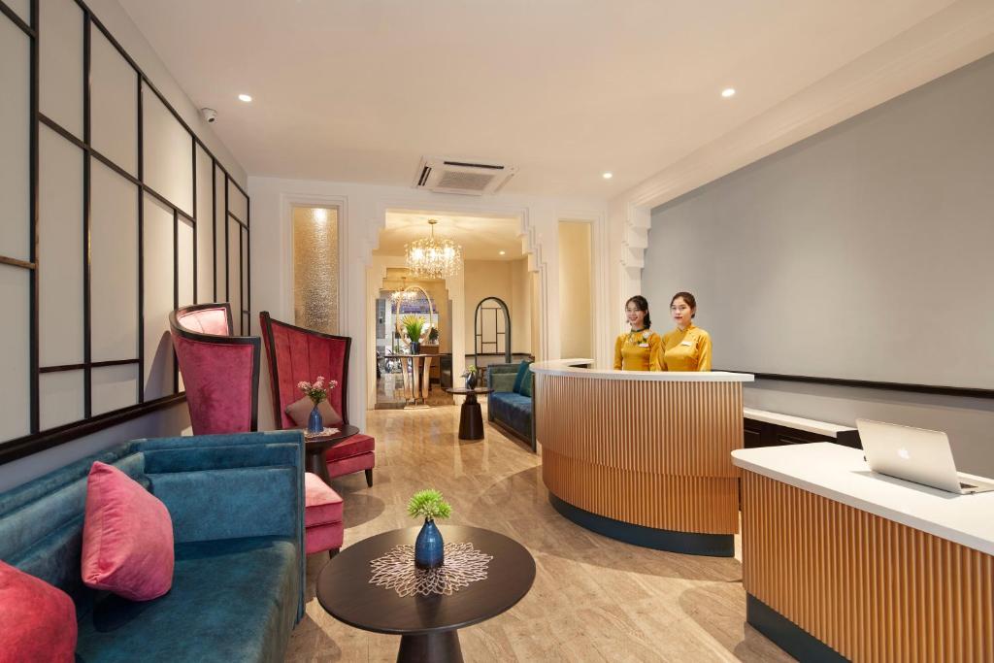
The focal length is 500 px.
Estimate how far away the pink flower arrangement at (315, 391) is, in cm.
366.4
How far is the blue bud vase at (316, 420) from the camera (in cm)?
350.2
